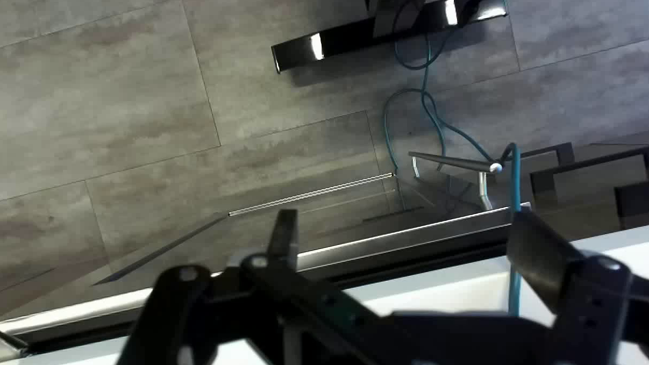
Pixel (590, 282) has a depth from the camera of 10.0 centimeters.
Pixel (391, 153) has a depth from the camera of 128.0 centimeters.
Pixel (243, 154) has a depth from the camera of 132.0 centimeters.
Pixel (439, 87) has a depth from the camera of 124.6 centimeters.
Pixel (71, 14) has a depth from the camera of 133.3 centimeters.
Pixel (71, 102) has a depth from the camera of 136.1 centimeters.
